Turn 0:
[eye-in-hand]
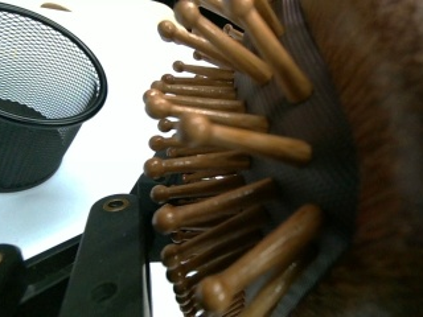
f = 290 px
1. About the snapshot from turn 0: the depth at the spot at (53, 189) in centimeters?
24.9 cm.
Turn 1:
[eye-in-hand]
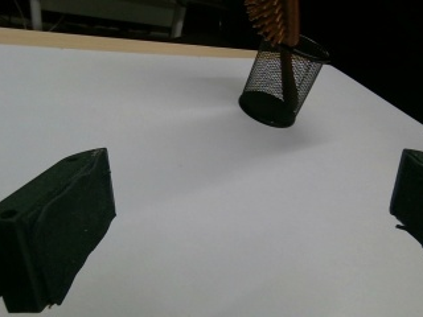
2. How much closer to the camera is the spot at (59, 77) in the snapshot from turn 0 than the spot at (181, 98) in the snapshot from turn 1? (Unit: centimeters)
12.8 cm.
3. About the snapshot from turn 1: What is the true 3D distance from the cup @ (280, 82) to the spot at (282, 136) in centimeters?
6.7 cm.
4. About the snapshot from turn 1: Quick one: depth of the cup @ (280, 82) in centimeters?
33.2 cm.
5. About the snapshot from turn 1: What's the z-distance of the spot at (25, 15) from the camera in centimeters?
160.7 cm.
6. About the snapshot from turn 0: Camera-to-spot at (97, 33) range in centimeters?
37.3 cm.
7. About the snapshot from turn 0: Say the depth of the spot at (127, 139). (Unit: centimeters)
32.2 cm.
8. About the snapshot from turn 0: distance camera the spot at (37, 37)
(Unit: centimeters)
20.5 cm.
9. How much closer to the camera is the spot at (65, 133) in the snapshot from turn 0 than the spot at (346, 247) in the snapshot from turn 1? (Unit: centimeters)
4.5 cm.
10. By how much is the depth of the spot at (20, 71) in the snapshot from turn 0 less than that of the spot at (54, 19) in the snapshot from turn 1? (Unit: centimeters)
154.5 cm.
